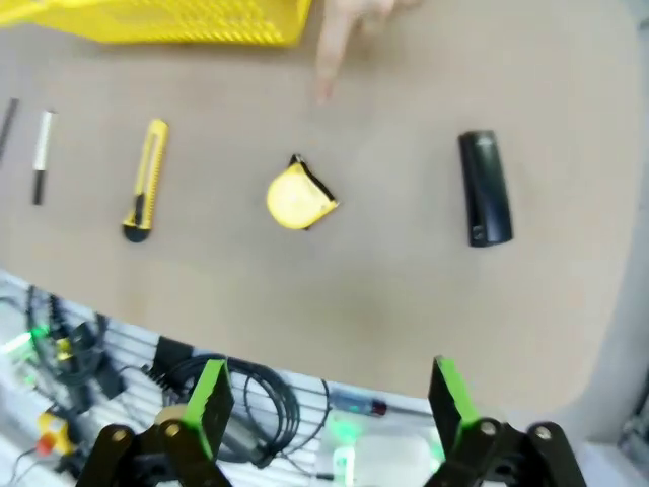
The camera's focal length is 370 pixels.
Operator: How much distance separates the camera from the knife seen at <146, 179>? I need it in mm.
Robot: 384
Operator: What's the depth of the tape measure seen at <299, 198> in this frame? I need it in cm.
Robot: 35.7
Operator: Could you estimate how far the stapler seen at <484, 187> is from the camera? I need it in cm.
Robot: 31.7
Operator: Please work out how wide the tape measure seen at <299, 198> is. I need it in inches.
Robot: 2.3
